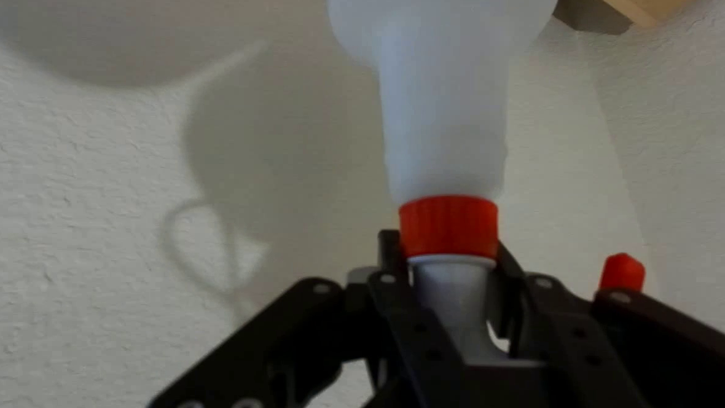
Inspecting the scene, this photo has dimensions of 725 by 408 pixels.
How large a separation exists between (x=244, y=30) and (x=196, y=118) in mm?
110

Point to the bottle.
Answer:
[444,110]

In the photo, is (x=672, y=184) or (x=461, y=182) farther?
(x=672, y=184)

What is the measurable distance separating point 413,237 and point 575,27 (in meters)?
0.859

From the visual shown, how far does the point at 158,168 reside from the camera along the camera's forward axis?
330mm

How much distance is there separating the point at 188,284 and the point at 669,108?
733mm

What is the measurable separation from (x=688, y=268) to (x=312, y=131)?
22.62 inches

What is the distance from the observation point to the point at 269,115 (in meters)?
0.394

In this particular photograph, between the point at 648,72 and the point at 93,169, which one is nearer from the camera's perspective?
the point at 93,169

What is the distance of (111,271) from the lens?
29.2 centimetres

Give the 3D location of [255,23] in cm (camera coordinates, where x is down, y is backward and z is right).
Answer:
(-16.9, -42.5, -10.0)

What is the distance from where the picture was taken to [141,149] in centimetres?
32.8

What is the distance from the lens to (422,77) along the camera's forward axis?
152 mm

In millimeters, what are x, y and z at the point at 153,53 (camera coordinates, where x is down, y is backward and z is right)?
(-120, -361, -166)

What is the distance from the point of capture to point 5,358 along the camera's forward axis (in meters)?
0.250

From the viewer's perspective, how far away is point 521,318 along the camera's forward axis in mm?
126

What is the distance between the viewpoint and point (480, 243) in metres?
0.144

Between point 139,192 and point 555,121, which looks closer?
point 139,192
